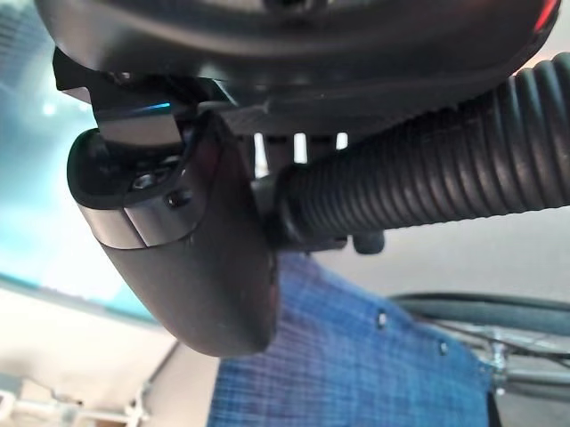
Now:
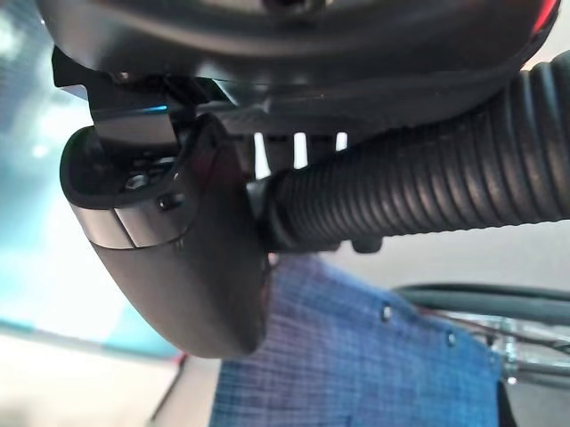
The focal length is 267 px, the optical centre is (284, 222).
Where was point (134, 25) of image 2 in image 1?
on the gripper
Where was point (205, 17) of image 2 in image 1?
on the gripper
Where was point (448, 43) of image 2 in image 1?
on the gripper
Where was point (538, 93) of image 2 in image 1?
on the gripper
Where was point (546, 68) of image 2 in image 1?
on the gripper
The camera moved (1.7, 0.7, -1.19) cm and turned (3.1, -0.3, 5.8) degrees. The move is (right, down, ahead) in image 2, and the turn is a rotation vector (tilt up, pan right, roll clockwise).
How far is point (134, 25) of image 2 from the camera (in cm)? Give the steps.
In image 1: it moves with the camera, so can't triangulate
Depth ≈ 4.2 cm
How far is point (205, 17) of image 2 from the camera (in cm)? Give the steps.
In image 1: it moves with the camera, so can't triangulate
Depth ≈ 4.1 cm
